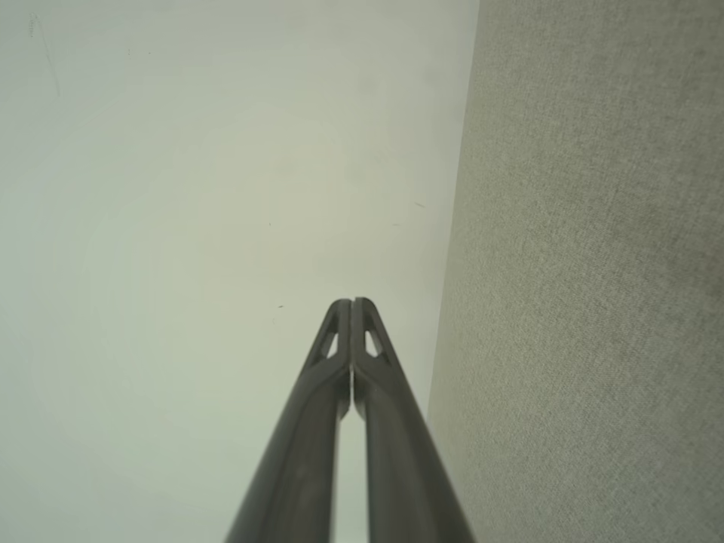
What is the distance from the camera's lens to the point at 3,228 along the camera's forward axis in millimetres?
482

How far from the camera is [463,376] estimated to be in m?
0.361

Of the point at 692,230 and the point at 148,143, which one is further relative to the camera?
the point at 148,143

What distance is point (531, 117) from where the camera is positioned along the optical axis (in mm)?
240

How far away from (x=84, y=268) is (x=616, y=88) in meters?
0.611

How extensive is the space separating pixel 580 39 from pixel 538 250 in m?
0.111

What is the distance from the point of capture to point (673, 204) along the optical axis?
0.137 m

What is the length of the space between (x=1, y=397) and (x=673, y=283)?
831mm

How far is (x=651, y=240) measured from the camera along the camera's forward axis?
0.146 meters

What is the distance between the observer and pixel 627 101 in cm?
16.1

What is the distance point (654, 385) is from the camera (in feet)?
0.467

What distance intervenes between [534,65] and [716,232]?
0.542 feet

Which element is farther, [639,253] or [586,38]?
[586,38]

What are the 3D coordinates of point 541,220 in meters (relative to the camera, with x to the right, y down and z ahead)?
(0.109, -0.031, 0.224)

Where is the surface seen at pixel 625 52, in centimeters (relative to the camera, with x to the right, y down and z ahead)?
(11.4, -9.5, 16.1)

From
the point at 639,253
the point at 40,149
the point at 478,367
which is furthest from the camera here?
the point at 40,149

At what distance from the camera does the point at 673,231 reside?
13.7 centimetres

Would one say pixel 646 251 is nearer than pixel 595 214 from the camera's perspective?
Yes

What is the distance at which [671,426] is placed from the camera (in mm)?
134

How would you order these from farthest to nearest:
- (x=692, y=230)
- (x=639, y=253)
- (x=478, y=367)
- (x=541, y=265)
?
(x=478, y=367) > (x=541, y=265) > (x=639, y=253) > (x=692, y=230)

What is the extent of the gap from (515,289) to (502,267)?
0.026 metres

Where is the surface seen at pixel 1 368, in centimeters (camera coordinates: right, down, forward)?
(-55.3, 14.8, 54.1)
